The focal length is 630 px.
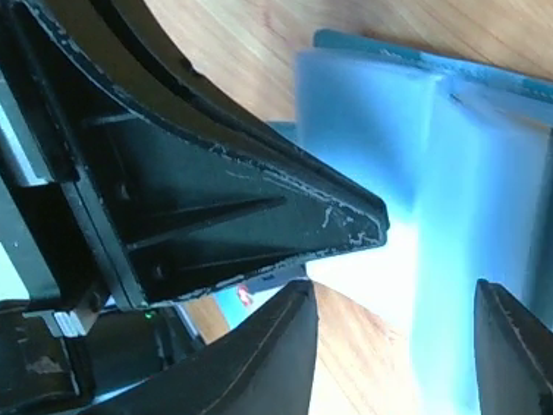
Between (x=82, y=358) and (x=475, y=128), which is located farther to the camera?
(x=82, y=358)

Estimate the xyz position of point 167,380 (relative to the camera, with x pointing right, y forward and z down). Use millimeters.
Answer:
(-15, 92, 24)

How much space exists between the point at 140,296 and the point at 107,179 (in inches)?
1.49

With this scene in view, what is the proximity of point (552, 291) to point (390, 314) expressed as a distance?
3.24 inches

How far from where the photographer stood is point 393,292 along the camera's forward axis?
232 mm

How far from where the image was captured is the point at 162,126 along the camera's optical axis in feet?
0.59

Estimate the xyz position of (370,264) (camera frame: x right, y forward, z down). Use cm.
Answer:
(3.6, 23.8, 2.2)

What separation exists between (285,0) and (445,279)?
160 millimetres

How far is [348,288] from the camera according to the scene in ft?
0.86

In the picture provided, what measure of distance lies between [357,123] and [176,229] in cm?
7.2

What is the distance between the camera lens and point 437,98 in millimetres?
186

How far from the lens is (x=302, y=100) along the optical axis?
0.792 feet

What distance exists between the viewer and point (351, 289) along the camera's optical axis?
0.850 ft

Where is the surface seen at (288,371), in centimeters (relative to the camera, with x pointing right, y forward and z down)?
(0.3, 11.7, 3.0)

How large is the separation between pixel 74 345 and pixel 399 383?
0.30m

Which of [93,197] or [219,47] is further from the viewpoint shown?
[219,47]

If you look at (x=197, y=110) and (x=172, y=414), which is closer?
(x=172, y=414)

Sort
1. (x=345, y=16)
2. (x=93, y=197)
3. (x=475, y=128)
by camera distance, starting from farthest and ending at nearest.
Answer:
(x=345, y=16) → (x=93, y=197) → (x=475, y=128)

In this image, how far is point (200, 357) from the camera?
10.2 cm

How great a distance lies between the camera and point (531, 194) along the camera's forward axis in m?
0.16

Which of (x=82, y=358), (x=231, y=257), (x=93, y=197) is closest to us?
(x=93, y=197)

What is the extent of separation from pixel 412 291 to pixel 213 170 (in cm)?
7.3

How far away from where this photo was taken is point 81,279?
0.20 meters
